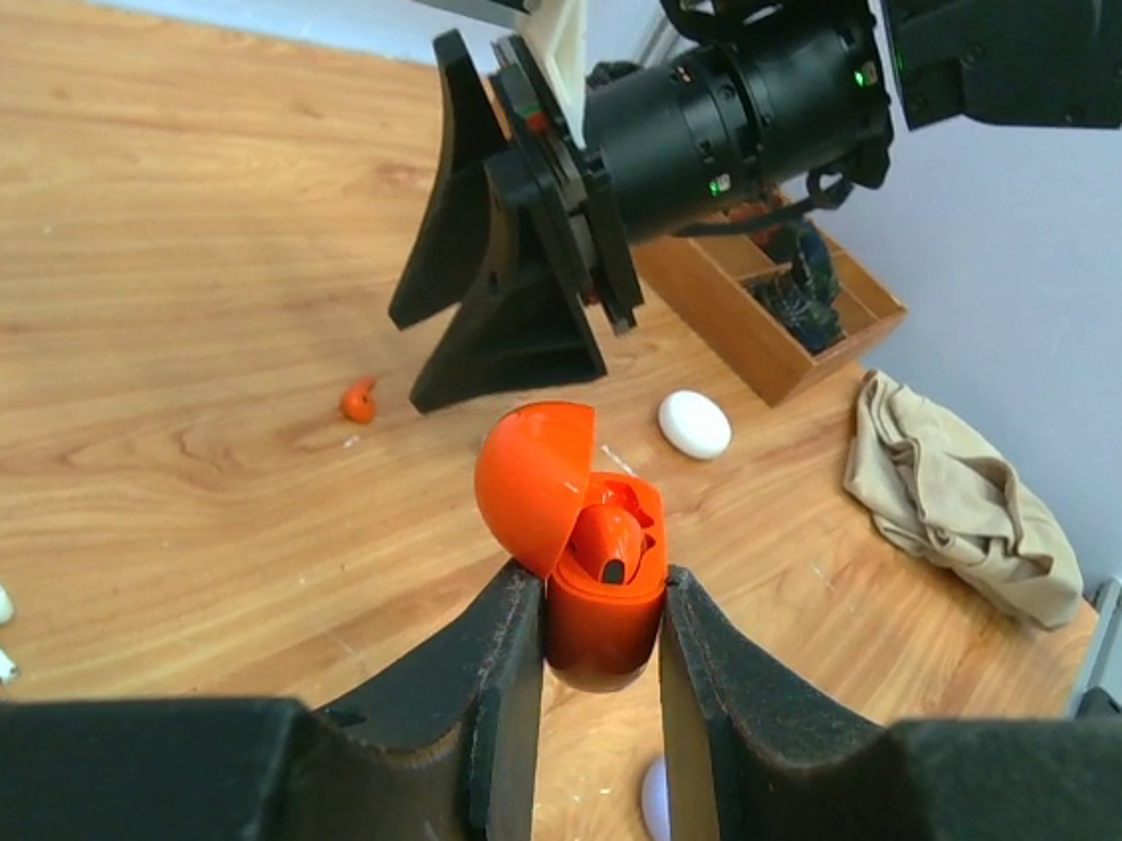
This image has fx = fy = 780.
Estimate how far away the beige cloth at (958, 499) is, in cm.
53.6
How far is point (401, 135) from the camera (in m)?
0.562
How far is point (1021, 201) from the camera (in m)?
0.698
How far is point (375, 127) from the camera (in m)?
0.552
